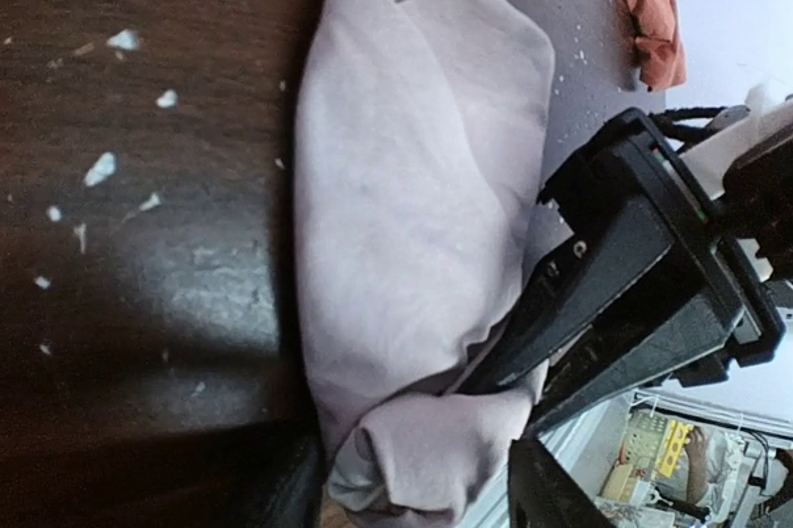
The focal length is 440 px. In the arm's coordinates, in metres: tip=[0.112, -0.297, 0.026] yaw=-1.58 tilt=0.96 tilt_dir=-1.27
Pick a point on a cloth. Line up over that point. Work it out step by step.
Cloth: pixel (427, 86)
Going straight down, the gripper lands at: (413, 456)
Gap right in the picture ~ 0.019 m
Gap up in the picture ~ 0.083 m
Picture right, in the arm's axes = (cos(yaw), sin(yaw)) = (cos(-1.58), sin(-1.58)) = (-0.009, -1.000)
Picture up, in the arm's axes = (-sin(yaw), cos(yaw)) = (1.000, -0.009)
Move = gap right * picture right + gap up * picture up = 0.019 * (-0.009, -1.000) + 0.083 * (1.000, -0.009) = (0.083, -0.020) m
Target = tip + move = (0.112, -0.297) + (0.083, -0.020) = (0.195, -0.317) m
Length of the move = sqrt(0.083**2 + (-0.020)**2) = 0.085 m
Lined up before moving (within 0.02 m)? 0.085 >= 0.02, so no
